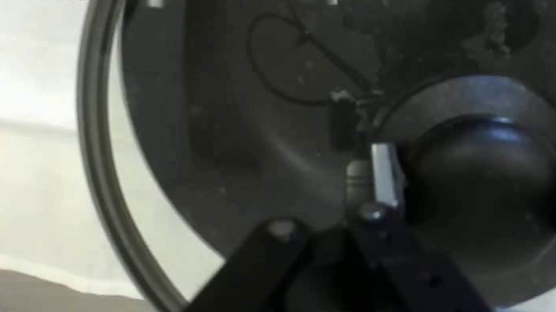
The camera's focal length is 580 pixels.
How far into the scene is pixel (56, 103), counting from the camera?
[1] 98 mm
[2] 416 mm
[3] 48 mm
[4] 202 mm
2

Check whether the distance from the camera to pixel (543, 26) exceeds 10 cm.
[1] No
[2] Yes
2

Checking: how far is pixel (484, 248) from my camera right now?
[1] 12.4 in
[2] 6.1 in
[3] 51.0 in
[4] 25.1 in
2

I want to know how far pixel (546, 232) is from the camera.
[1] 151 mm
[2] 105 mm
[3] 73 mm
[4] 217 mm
1

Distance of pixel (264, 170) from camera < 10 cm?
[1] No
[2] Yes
1

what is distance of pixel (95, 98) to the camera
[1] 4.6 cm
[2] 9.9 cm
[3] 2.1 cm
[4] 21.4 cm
4

